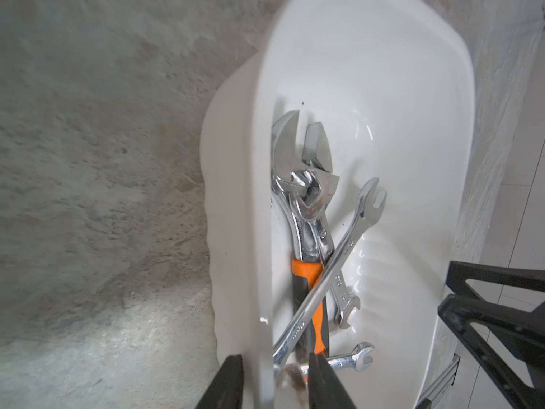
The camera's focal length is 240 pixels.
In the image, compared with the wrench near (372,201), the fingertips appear lower.
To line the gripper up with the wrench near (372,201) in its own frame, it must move 2.3 cm up.
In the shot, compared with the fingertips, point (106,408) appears lower.
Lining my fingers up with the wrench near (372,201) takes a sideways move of 6.4 cm right.
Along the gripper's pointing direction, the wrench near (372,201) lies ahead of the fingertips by 9.3 cm.
